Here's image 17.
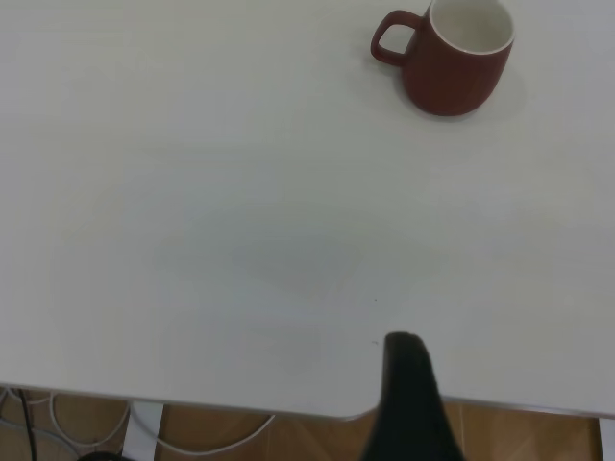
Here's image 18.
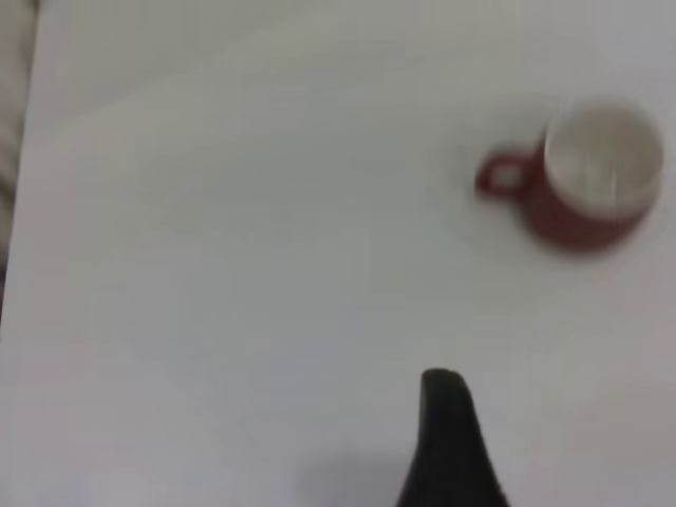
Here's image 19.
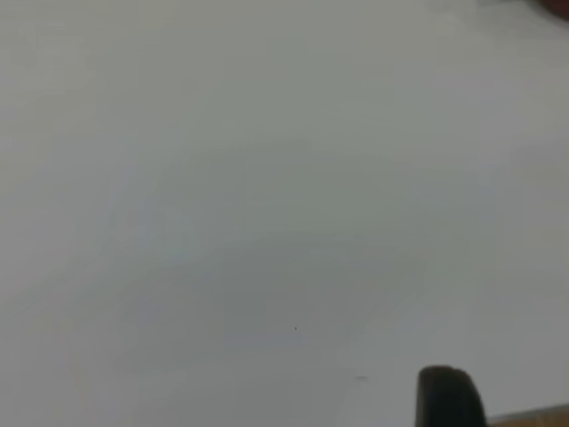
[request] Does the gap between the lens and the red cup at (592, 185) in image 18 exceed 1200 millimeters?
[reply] No.
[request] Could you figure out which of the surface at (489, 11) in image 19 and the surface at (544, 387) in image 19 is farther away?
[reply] The surface at (489, 11) in image 19.
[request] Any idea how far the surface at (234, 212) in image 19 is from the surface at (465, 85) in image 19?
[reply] 186 millimeters.
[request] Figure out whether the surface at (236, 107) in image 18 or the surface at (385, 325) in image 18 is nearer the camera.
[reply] The surface at (385, 325) in image 18.
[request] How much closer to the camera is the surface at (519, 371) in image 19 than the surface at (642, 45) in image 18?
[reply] 79 millimeters.
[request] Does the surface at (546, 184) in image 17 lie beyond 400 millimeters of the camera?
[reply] Yes.
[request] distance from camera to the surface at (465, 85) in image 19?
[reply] 568 millimeters.
